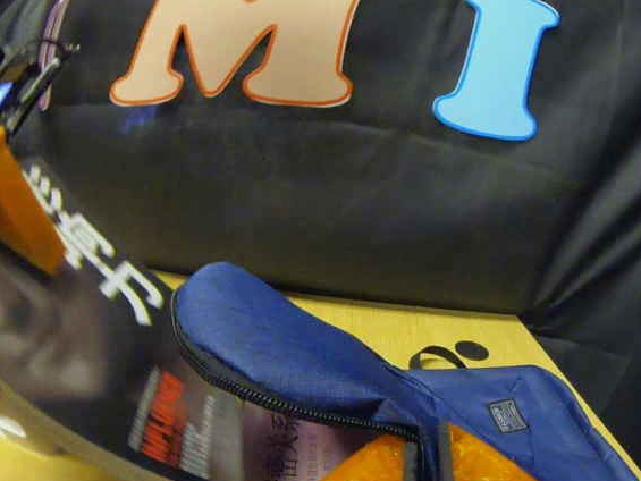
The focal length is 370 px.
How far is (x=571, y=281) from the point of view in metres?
0.553

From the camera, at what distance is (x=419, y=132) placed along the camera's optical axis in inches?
19.25

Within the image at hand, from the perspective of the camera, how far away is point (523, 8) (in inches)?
15.64

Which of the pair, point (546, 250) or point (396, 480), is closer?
point (396, 480)

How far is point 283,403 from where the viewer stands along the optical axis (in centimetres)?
12.1

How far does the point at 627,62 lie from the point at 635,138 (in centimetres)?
16.9

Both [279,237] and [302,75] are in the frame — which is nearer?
[302,75]

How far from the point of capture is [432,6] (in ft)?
1.357

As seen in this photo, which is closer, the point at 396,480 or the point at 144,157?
the point at 396,480

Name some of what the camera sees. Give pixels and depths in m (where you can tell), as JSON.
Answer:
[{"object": "pink book", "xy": [293, 454]}, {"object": "blue schoolbag", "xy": [524, 432], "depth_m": 0.220}]

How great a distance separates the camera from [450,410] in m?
0.253

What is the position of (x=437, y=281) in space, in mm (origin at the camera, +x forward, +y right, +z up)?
(583, 194, -79)

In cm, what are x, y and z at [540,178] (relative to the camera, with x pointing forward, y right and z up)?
(49.3, 33.9, 12.0)

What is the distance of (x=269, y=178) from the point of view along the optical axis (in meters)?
0.526

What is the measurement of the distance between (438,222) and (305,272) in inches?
9.03

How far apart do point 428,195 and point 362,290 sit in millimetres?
209

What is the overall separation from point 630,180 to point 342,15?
1.879 feet

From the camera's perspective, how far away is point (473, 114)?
18.51 inches
